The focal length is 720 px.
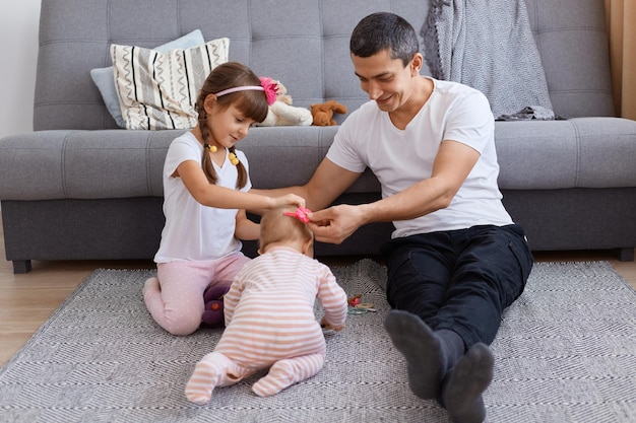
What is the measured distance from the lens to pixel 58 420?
1465 millimetres

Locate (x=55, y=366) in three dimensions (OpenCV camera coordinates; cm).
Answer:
(-62, 37, 172)

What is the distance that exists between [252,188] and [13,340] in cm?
83

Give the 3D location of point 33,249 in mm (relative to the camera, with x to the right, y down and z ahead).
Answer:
(-954, 126, 2426)

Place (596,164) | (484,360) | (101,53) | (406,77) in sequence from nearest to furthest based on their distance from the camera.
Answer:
(484,360) → (406,77) → (596,164) → (101,53)

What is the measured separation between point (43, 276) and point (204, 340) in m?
0.88

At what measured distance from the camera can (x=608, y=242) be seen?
2393 mm

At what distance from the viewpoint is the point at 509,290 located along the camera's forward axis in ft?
5.83

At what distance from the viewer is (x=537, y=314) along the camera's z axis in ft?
6.40

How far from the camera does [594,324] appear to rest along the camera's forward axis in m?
1.88

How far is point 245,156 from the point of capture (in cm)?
225

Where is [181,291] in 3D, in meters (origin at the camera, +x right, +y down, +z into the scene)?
(-0.36, 0.21, 1.93)

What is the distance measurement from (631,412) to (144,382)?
103 centimetres

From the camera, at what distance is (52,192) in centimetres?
234

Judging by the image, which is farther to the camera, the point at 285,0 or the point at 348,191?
the point at 285,0

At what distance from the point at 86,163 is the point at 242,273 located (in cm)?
89

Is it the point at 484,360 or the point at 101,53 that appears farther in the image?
the point at 101,53

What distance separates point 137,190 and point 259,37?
3.27 feet

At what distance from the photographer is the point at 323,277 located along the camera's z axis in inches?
66.9

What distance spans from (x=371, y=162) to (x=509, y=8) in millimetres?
1239

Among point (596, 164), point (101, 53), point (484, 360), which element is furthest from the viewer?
point (101, 53)

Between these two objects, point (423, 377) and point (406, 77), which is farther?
point (406, 77)

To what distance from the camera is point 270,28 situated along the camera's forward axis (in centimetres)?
299
